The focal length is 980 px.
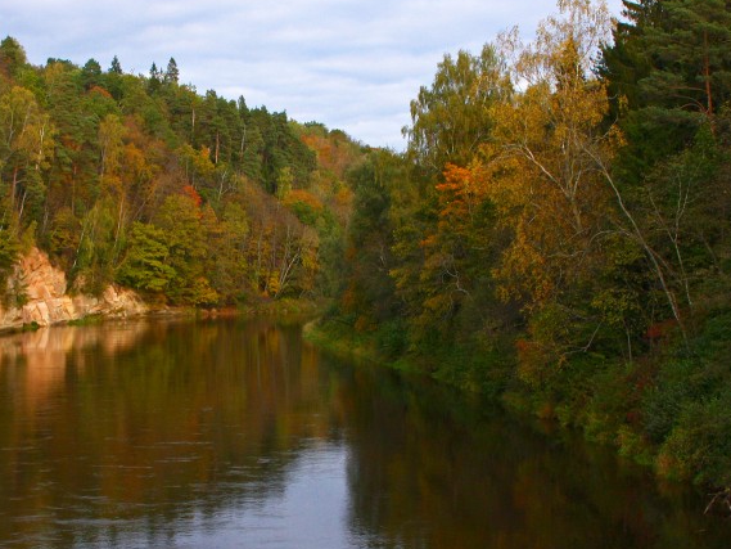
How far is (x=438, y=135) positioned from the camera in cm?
5283

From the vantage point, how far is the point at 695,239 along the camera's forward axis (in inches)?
1156

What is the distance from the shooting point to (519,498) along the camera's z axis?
77.3 ft

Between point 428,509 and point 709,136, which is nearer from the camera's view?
point 428,509

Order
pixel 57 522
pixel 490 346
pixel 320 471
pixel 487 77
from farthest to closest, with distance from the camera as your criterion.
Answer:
pixel 487 77
pixel 490 346
pixel 320 471
pixel 57 522

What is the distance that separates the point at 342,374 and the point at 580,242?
22.5 m

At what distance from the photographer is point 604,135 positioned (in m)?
35.3

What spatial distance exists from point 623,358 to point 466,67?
25.2 m

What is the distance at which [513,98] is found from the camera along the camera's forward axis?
41.2 metres

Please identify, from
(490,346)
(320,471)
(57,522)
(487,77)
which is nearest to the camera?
(57,522)

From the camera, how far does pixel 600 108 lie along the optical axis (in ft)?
114

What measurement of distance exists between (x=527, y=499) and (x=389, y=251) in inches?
1351

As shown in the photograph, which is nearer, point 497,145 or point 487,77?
point 497,145

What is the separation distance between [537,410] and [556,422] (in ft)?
4.75

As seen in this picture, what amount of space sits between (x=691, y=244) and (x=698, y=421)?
7.34 metres

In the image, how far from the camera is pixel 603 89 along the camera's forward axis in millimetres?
35251

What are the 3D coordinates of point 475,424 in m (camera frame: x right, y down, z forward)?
(3.88, 5.30, 34.51)

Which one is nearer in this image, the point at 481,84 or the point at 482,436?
the point at 482,436

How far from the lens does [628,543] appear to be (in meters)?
19.6

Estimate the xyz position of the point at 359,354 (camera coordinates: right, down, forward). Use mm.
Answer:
(-423, 5103, 62499)

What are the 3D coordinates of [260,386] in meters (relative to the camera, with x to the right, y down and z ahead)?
(-4.97, 5.27, 45.81)

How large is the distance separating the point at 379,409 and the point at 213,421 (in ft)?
23.1

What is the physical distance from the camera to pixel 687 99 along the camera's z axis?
3671 centimetres
